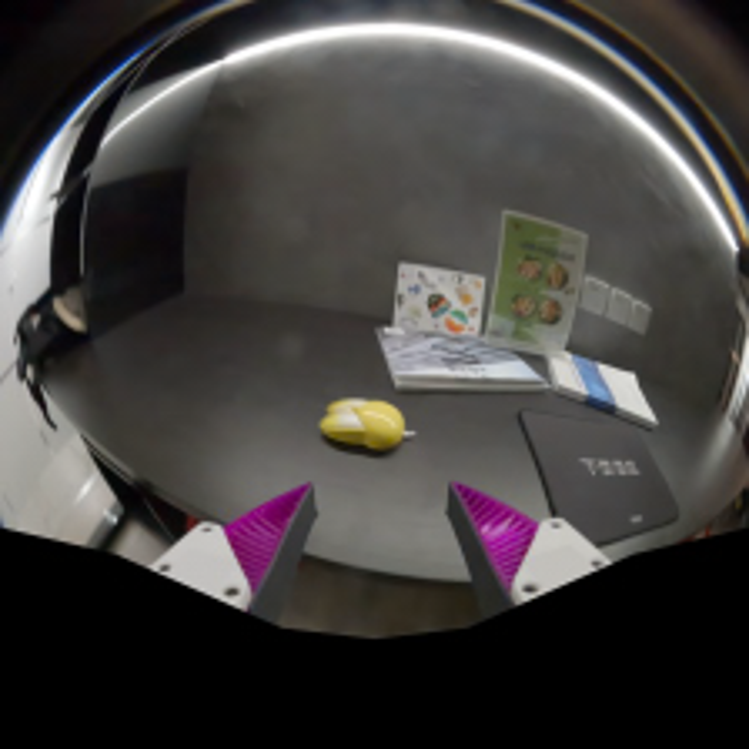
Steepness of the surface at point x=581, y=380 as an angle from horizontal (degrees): 2
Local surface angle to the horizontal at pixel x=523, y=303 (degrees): 89
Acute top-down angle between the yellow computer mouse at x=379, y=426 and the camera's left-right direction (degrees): 8
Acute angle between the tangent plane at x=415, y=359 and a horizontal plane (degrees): 1
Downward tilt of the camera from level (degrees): 30
